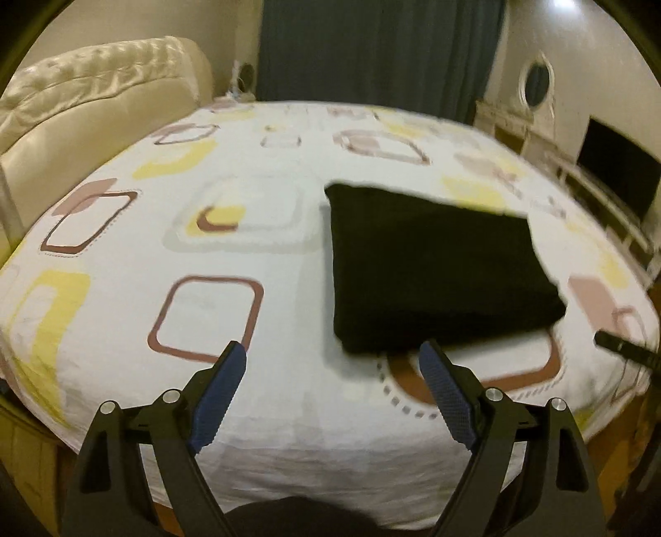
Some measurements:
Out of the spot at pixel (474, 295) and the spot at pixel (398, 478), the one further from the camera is the spot at pixel (474, 295).
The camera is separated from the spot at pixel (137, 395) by 15.0 cm.
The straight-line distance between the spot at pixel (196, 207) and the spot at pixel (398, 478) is 43.3 cm.
